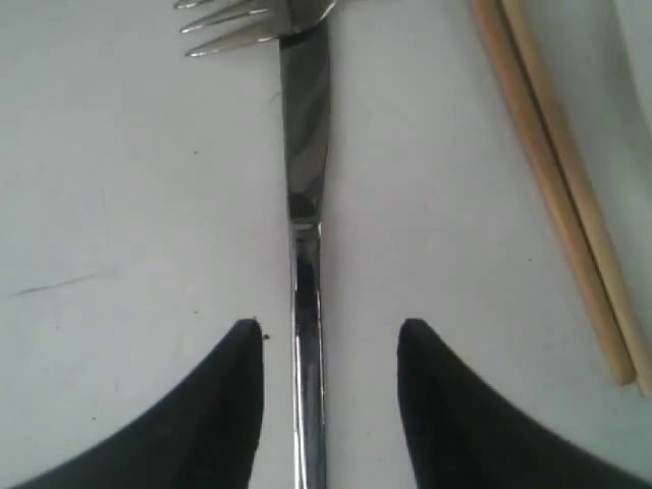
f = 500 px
Input: Forward gap along the tool axis between gripper tips and the wooden chopstick at [490, 17]? A rough figure will do.
Output: about 9cm
Input: I'm teleoperating. How do I nudge the gripper in its own frame to get to the fork at [292, 20]? A rough figure will do.
Output: left: 1cm, up: 8cm, forward: 9cm
Input: Tell me which way, left or right, the TCP should go for the wooden chopstick at [490, 17].
Output: right
